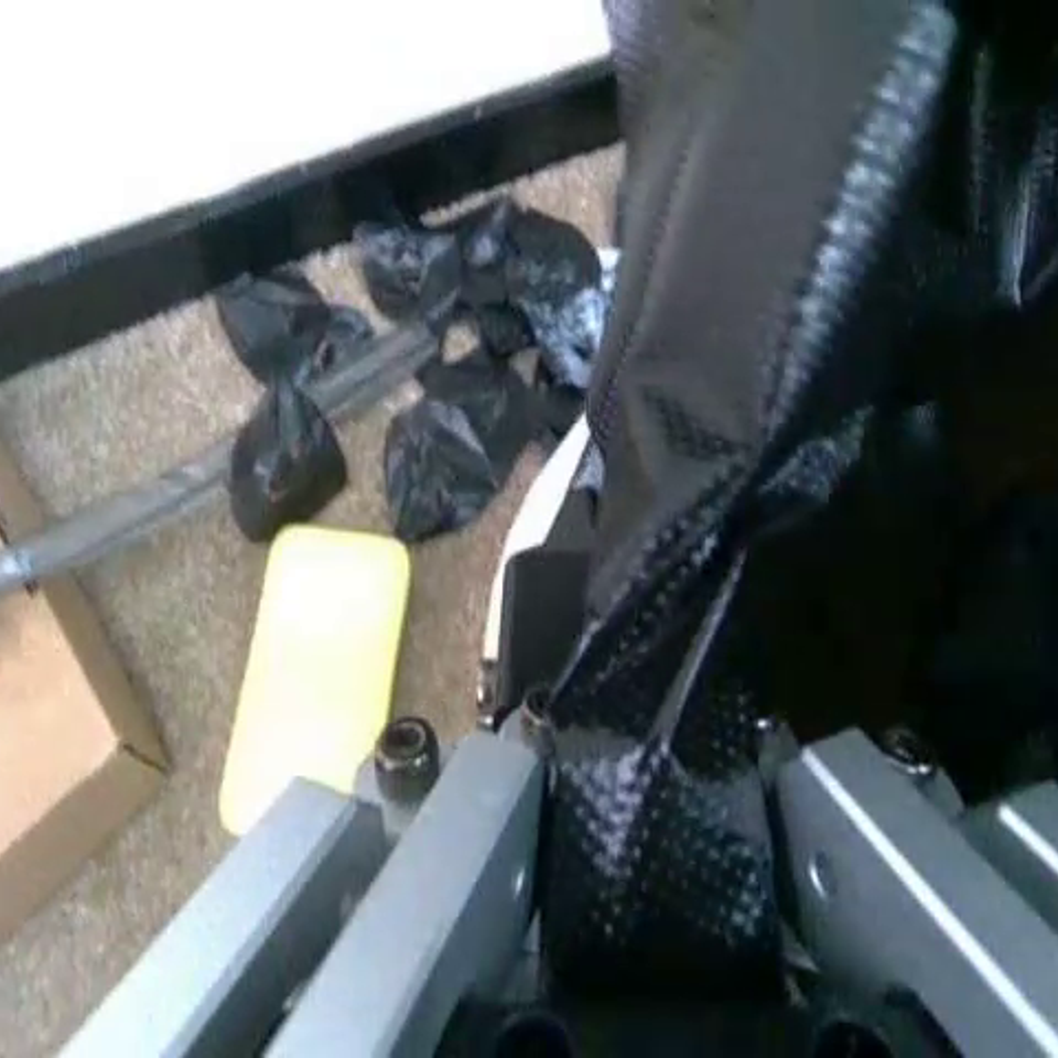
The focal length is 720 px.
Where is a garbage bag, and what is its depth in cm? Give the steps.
Location: (289, 463)
Edges: (229, 470), (334, 436)
Apparent size = sqrt((334 - 229)^2 + (470 - 436)^2) = 110 px
True size ≈ 5.4 cm
Distance from the camera = focal length * true size / apparent size = 720 * 5.4 / 110 = 35.3 cm
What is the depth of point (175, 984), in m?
0.062
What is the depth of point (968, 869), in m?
0.068
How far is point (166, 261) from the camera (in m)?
0.384
